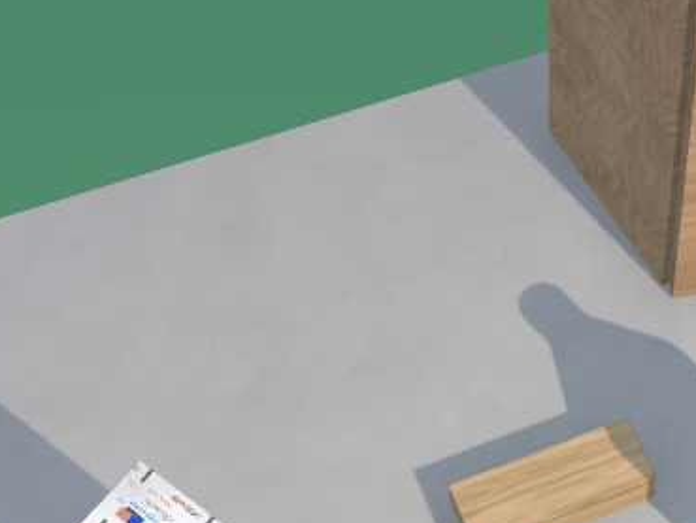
I want to know how far the block near (551,489) is from the camera.
1.42 metres

Let me know the depth of point (476,491).
1.42 metres

Can you tell how far point (695,327) is from the camera?
1.51 metres

point (14,287) vs point (536,10), which is further away
point (536,10)

How much distance separates the camera from point (610,193)?
1.54 metres

please estimate depth for point (574,506)
1.41 metres

What distance is there between point (476,491) and the block near (551,489)?
0.05 metres

